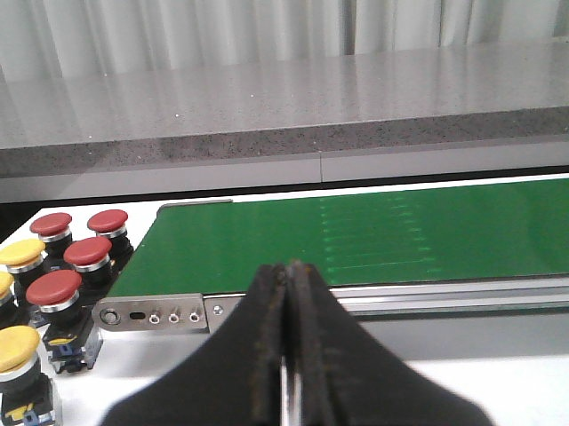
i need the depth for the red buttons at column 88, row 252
374 mm
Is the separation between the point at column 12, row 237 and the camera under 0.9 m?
yes
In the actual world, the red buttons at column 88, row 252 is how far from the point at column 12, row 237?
269 mm
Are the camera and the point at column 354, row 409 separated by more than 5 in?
no
